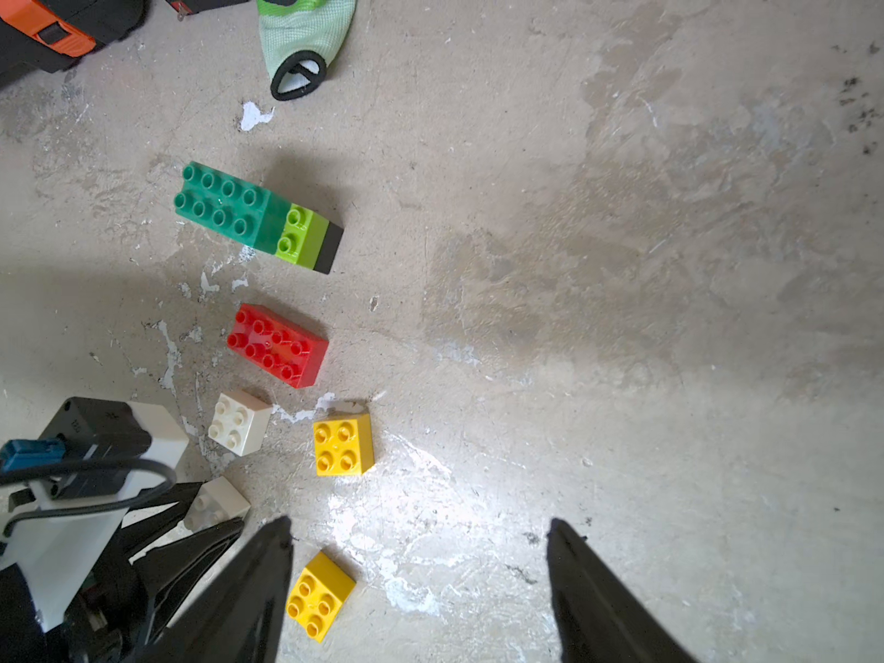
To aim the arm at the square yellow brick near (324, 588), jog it 56 mm left and 151 mm down.
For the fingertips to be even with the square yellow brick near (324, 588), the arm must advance 79 mm.
